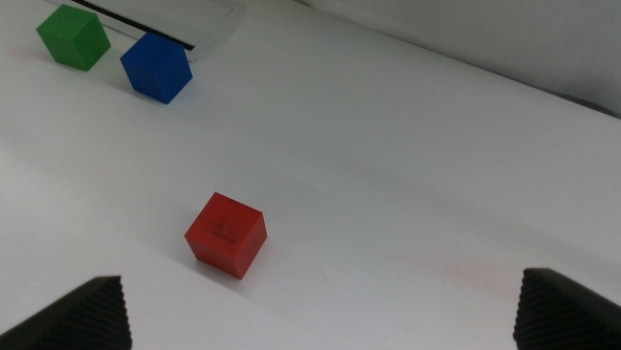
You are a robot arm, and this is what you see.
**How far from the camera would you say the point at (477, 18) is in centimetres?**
around 54.3 cm

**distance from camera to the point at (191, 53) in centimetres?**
around 58.5 cm

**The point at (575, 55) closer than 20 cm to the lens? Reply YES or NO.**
NO

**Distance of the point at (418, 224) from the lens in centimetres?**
around 46.3 cm

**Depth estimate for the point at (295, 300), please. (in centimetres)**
around 42.5 cm

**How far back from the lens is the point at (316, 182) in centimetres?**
around 48.9 cm

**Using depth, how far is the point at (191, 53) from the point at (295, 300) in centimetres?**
around 33.4 cm

